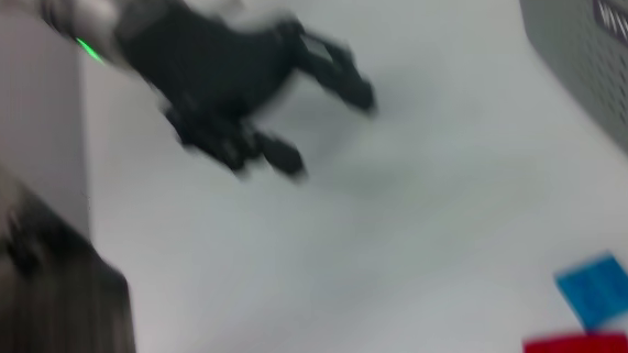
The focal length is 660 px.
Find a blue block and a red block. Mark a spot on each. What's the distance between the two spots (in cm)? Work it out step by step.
Blue block: pixel (598, 289), depth ≈ 33.3 cm
Red block: pixel (605, 352), depth ≈ 31.4 cm
Offset in the image plane ≈ 2.7 cm
Depth offset = 33.3 - 31.4 = 1.9 cm
Straight-line distance = sqrt(offset in the image plane^2 + depth offset^2) = sqrt(2.7^2 + 1.9^2) = 3.3 cm
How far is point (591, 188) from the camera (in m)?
0.38
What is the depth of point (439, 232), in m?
0.40
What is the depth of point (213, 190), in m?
0.48
